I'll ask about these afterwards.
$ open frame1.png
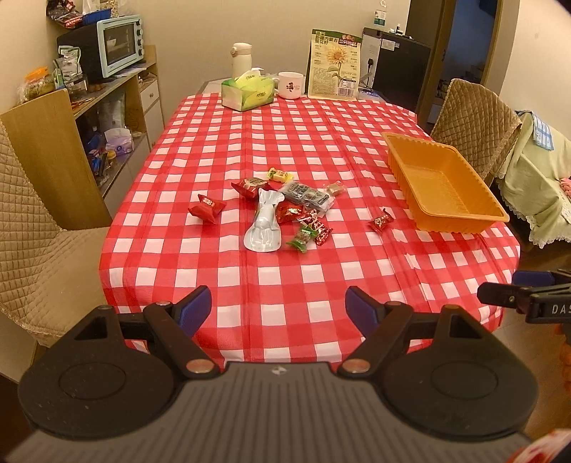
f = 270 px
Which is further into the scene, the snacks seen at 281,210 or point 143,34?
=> Point 143,34, by depth.
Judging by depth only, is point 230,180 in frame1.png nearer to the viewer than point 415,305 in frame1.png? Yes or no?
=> No
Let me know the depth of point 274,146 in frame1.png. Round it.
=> I'd estimate 23 inches.
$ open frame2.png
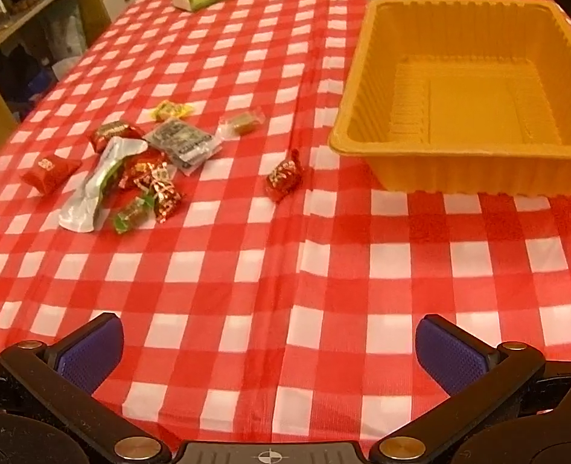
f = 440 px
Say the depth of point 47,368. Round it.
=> Looks like 3 inches.
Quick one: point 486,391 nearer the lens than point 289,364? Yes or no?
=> Yes
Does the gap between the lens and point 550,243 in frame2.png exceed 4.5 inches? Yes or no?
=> Yes
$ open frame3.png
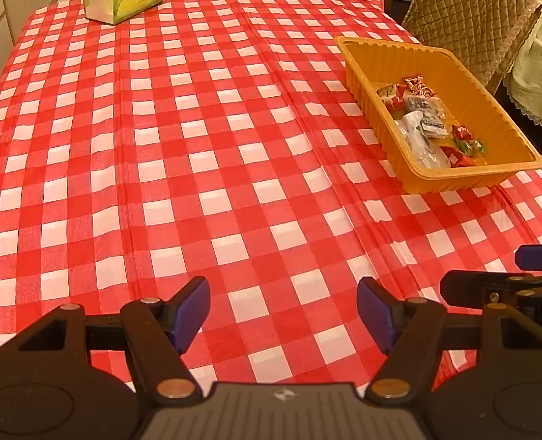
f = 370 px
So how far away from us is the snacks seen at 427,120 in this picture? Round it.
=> Roughly 18 inches.
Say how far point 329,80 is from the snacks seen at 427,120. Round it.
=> Close to 6 inches.
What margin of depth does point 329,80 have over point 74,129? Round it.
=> 5 inches, approximately.
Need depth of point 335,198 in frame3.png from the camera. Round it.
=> I'd say 15 inches.
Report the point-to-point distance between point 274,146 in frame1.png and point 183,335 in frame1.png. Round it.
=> About 22 inches, straight-line.
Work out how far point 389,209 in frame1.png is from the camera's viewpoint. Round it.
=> About 18 inches from the camera.
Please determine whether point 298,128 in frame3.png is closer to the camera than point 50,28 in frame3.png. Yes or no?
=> Yes
